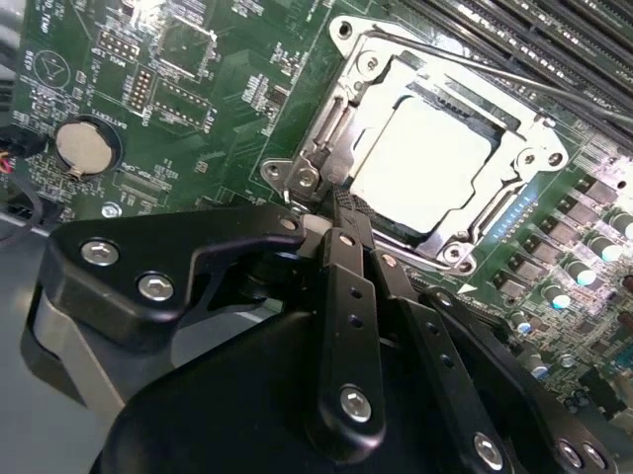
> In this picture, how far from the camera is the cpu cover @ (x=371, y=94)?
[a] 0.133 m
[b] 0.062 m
[a]
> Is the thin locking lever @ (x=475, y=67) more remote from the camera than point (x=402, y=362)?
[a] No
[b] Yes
[b]
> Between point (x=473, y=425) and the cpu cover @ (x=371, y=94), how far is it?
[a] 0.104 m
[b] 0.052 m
[a]
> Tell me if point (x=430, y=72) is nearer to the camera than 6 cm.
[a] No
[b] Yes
[a]
